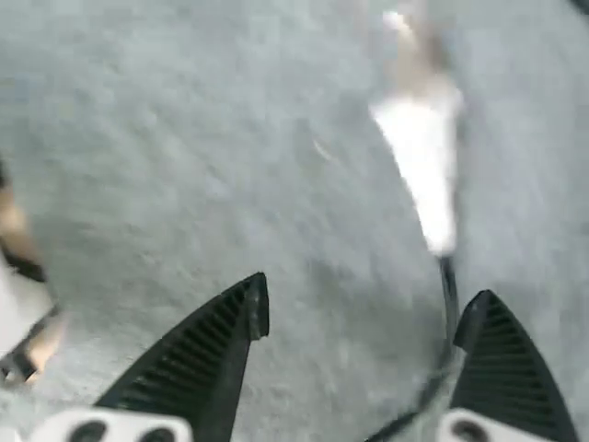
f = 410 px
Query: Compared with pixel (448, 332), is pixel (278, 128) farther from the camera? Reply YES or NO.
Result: NO.
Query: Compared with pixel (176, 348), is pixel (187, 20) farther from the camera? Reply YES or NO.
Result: YES.
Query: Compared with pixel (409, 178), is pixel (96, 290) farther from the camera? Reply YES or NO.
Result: YES.
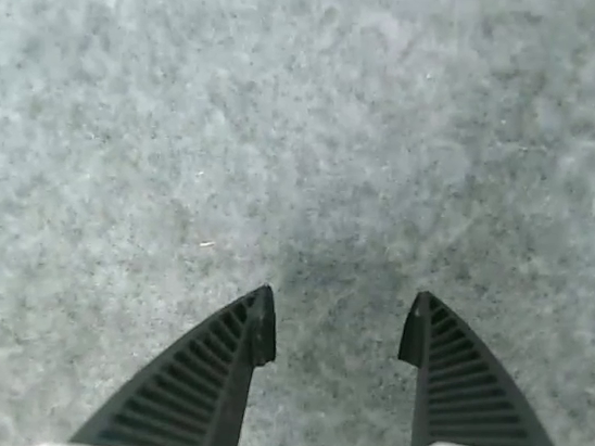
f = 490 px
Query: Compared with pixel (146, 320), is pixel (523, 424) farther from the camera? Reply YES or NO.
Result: NO.
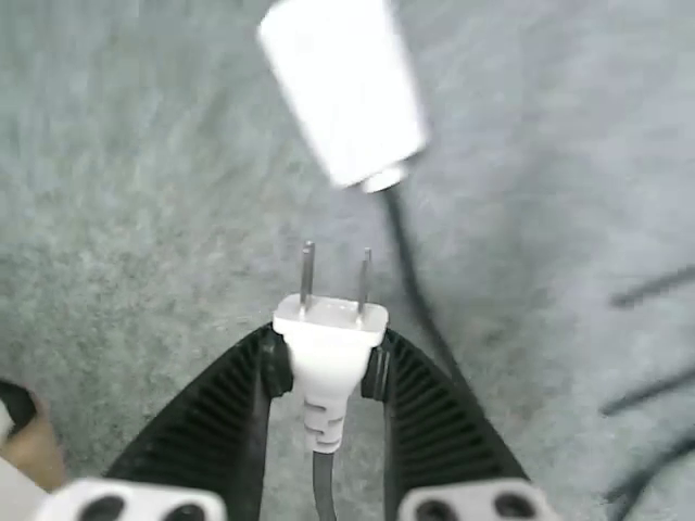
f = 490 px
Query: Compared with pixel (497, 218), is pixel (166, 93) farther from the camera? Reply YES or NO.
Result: NO.
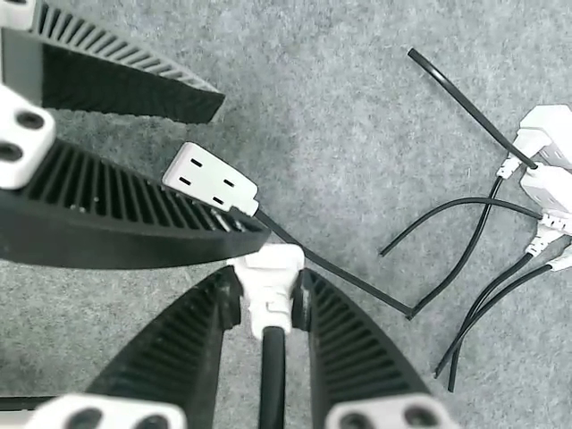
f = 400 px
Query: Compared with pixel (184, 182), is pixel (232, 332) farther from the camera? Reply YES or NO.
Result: YES.
